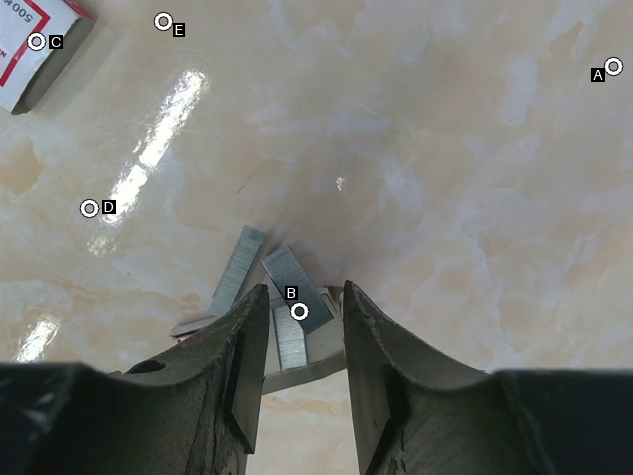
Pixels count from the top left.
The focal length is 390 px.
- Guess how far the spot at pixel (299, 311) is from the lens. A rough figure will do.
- The z-distance from the camera to the spot at pixel (299, 311) is 15 centimetres.
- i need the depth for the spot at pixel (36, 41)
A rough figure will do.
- Looking through the camera, the spot at pixel (36, 41) is about 11 centimetres away.
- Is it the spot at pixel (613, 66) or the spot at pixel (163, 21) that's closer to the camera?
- Of the spot at pixel (613, 66) and the spot at pixel (163, 21), the one in front from the camera's view is the spot at pixel (163, 21).
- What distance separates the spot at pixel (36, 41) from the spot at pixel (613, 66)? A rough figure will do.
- In the real scene, the spot at pixel (36, 41) and the spot at pixel (613, 66) are separated by 20 centimetres, point to point.
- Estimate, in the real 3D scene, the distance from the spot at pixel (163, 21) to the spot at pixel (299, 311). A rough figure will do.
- The Euclidean distance from the spot at pixel (163, 21) to the spot at pixel (299, 311) measures 11 centimetres.
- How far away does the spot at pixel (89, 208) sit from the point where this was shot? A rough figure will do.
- The distance from the camera to the spot at pixel (89, 208) is 14 centimetres.
